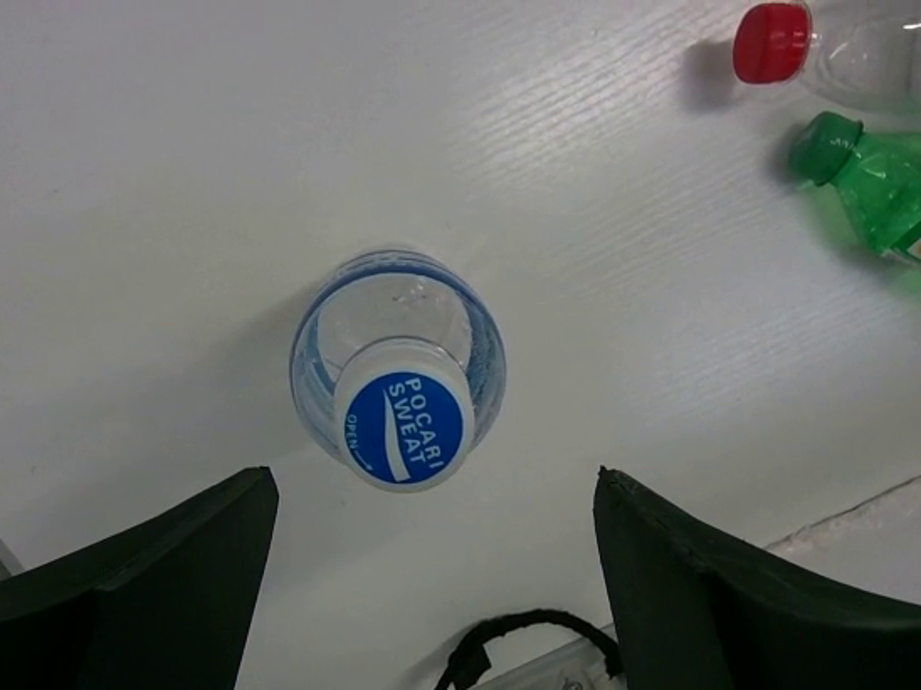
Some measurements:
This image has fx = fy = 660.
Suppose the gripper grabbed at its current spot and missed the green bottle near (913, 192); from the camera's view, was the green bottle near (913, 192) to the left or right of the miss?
Right.
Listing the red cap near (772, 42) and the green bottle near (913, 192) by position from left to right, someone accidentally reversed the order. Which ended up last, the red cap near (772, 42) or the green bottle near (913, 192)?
The red cap.
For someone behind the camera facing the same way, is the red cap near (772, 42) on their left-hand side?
No.
